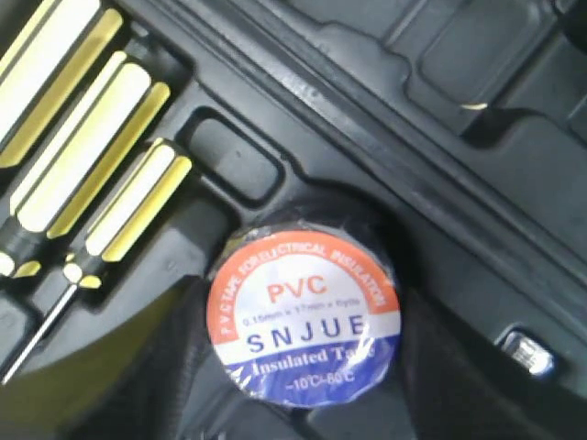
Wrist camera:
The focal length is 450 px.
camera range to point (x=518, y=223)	4.8 inches
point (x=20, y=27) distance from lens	5.5 inches
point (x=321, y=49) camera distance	4.8 inches
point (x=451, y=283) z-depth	5.1 inches
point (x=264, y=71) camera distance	4.9 inches
